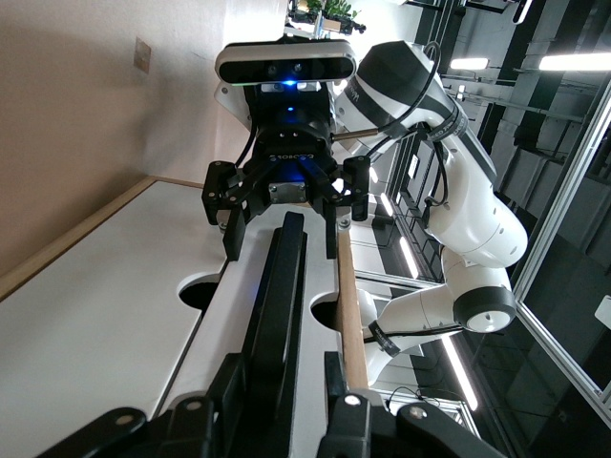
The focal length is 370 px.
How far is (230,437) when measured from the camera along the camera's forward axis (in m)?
0.14

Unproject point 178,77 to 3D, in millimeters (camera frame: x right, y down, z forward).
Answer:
(-146, -174, 411)

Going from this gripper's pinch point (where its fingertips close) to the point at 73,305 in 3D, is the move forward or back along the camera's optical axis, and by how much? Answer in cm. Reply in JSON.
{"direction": "forward", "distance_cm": 3.8}

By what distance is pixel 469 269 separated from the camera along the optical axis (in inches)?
23.36

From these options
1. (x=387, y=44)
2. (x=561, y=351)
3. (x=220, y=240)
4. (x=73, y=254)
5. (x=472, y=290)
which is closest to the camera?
(x=73, y=254)

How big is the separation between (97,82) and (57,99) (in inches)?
1.82

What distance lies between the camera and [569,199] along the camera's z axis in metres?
1.36

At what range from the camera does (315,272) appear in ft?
0.88

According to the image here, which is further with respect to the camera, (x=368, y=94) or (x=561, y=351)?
(x=561, y=351)

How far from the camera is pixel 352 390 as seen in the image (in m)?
0.15

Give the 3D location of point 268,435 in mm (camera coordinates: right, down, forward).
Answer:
(-16, 80, 146)

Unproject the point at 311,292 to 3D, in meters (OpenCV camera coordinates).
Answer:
(0.002, 0.039, 0.245)

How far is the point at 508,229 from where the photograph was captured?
0.54 meters

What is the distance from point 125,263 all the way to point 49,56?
13.0cm

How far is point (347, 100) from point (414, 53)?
89 mm

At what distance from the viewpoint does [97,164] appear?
11.16 inches

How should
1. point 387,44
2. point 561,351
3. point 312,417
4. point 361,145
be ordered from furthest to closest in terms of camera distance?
point 561,351 > point 361,145 > point 387,44 > point 312,417

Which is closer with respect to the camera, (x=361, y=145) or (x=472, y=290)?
(x=361, y=145)

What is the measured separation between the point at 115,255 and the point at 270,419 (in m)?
0.16

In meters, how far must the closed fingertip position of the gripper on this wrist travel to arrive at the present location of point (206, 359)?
0.04

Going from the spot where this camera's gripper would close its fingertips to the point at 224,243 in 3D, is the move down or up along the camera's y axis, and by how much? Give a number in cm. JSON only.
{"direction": "up", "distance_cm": 5.5}

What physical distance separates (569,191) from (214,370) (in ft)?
5.08

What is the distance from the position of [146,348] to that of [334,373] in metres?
0.10

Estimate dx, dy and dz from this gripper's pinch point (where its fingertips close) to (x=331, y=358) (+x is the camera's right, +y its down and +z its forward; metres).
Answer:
(0.020, -0.010, -0.010)

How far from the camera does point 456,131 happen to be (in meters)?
0.46

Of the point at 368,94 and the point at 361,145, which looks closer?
the point at 368,94

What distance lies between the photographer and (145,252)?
258mm
